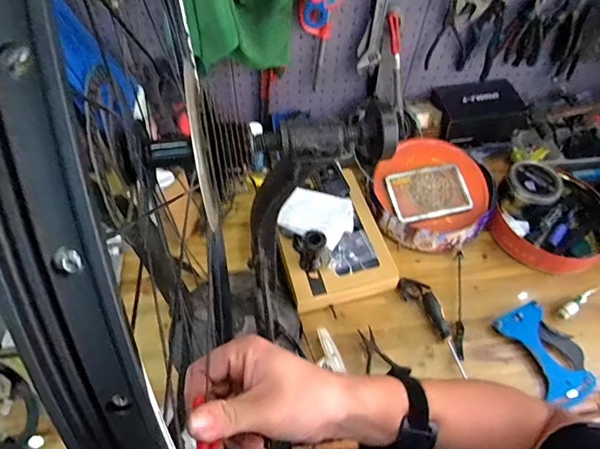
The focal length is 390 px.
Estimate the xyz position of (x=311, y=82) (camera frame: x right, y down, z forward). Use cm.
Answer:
(3.1, -36.3, 100.4)

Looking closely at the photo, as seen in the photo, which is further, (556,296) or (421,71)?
(421,71)

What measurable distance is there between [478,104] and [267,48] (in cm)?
58.6

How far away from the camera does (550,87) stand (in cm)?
109.5

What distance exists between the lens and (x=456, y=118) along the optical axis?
3.479 feet

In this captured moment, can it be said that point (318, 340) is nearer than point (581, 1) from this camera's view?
Yes

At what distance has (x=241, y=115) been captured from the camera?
3.429 feet

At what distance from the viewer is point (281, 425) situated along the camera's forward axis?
270mm

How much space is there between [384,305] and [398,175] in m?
0.311

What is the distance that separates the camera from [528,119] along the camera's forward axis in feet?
3.438

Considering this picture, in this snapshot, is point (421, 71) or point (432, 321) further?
point (421, 71)

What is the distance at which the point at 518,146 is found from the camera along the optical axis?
3.568ft

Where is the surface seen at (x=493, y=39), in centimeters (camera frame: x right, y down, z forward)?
(46.9, -44.7, 93.3)

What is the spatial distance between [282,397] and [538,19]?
1.021m

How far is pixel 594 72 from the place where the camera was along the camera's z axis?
1071 millimetres

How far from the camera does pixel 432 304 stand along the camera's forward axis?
825mm

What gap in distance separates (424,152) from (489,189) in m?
0.189

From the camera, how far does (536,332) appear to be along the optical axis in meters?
0.804

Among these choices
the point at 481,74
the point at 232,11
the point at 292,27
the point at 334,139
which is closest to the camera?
the point at 334,139

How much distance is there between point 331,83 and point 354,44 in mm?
126

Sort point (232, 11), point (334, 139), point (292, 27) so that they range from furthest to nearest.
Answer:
point (292, 27) > point (232, 11) > point (334, 139)

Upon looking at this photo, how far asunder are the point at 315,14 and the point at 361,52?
153mm

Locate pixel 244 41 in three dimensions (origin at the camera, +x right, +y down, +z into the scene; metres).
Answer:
(-0.111, -0.371, 0.799)
